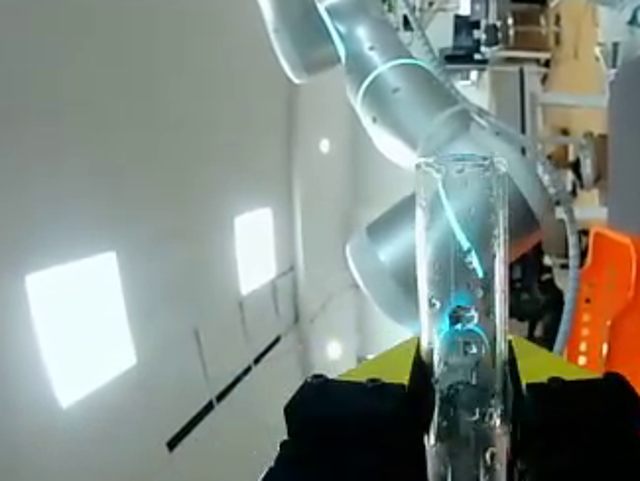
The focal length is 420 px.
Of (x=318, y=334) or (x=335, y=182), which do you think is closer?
(x=318, y=334)

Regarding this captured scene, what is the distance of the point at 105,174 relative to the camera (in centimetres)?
187.2

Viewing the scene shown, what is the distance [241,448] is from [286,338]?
4.031 ft

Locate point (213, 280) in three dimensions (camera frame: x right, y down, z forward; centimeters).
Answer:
(-74.7, 28.5, 283.3)

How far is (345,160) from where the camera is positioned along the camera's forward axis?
529.6 centimetres

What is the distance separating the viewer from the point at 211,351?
276.4cm

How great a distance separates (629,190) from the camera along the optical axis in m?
0.441

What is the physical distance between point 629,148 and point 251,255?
3.031 meters

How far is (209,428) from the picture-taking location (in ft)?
8.601

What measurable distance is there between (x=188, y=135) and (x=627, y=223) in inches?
96.97

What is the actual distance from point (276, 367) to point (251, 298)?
0.771 meters

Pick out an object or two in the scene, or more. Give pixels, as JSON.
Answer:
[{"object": "test tube", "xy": [463, 324]}]

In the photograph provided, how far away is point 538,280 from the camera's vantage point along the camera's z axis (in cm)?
235.6

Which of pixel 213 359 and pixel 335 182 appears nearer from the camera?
pixel 213 359

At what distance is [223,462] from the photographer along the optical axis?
8.850 feet

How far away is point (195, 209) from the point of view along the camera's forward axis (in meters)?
2.626

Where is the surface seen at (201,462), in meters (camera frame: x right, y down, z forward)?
(-0.905, 1.461, 2.472)

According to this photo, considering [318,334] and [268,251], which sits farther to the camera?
[318,334]
